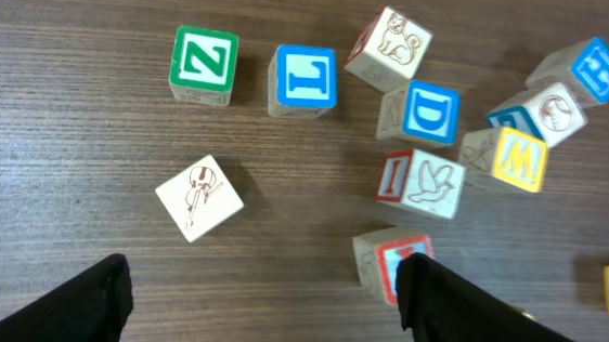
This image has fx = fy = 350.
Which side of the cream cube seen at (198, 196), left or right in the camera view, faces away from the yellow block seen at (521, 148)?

Left.

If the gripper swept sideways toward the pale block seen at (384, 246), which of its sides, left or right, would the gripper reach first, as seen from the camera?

Left.

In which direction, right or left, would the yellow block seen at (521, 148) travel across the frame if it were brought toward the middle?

Left.

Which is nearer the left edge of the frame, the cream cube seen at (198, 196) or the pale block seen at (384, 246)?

The cream cube.

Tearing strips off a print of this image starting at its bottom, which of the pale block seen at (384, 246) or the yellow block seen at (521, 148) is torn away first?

The pale block.

